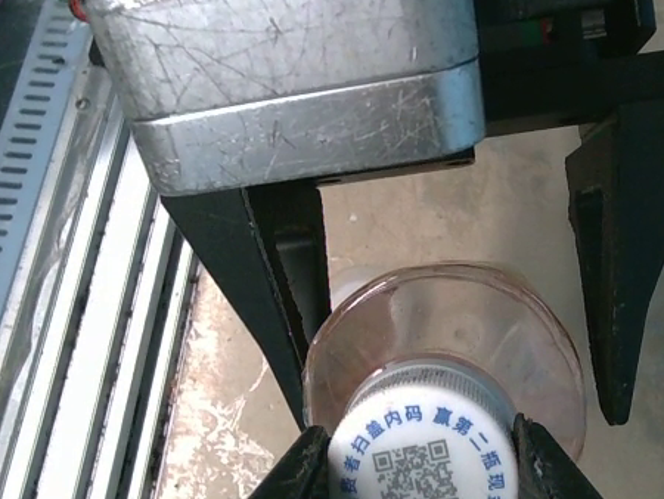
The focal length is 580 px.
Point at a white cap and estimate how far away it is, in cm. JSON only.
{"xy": [421, 455], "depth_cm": 8.6}
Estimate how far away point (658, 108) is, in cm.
11.3
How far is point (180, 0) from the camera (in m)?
0.058
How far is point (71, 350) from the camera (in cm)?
35.1
